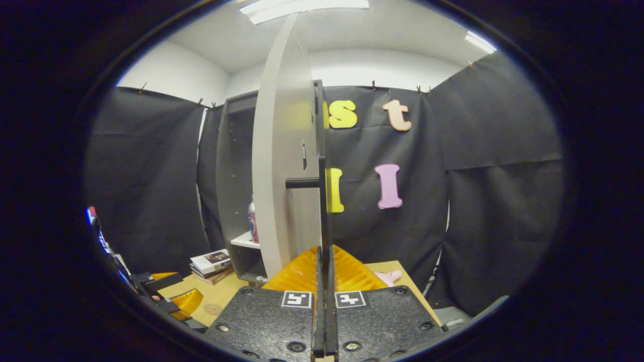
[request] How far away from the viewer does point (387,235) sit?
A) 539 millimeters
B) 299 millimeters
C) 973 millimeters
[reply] C
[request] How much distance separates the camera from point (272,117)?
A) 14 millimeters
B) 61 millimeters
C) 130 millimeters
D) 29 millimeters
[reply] C
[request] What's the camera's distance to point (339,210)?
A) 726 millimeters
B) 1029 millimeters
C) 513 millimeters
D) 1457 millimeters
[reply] B
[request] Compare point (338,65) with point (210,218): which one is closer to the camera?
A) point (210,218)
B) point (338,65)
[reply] A
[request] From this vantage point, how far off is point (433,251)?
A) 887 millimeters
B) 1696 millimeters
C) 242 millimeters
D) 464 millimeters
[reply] A
